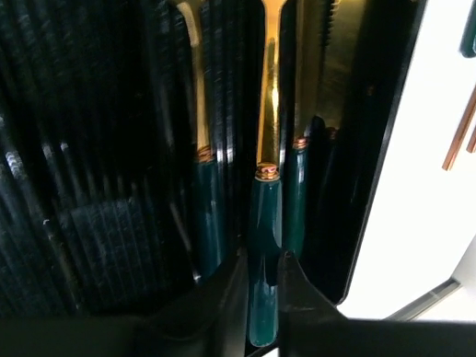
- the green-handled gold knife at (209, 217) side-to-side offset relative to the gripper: Left 2.4 centimeters
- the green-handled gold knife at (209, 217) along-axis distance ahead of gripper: 2.1 centimeters
